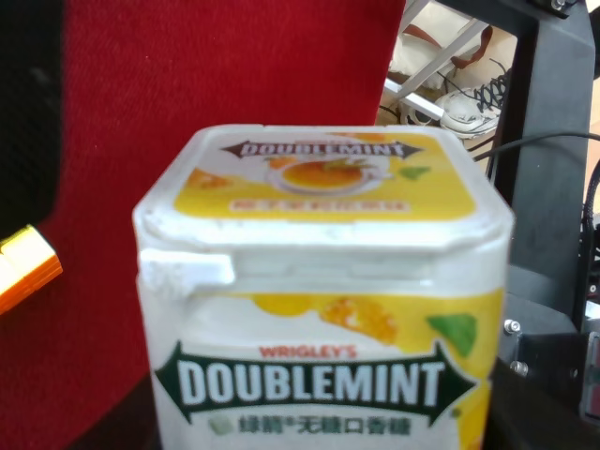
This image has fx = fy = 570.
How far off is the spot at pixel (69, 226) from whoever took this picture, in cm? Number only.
34.1
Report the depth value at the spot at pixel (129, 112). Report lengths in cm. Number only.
37.0
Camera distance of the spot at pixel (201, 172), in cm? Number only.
8.2
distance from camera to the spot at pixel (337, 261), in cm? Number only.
6.5
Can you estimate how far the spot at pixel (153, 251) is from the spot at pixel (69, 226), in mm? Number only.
300
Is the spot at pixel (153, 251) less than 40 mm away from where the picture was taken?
Nope
